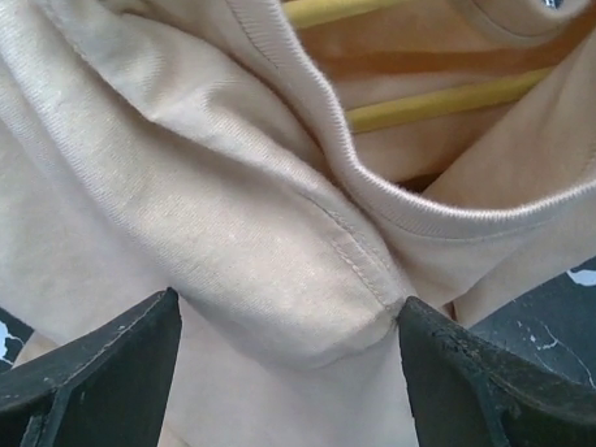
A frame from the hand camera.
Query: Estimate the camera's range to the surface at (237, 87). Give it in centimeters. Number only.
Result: 11.8
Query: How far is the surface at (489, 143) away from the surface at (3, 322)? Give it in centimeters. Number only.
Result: 32.3
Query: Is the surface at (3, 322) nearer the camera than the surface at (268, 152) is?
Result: no
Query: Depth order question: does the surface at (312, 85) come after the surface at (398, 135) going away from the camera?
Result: no
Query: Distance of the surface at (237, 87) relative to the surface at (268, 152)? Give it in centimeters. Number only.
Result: 1.7
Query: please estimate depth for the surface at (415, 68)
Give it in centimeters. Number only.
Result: 14.8
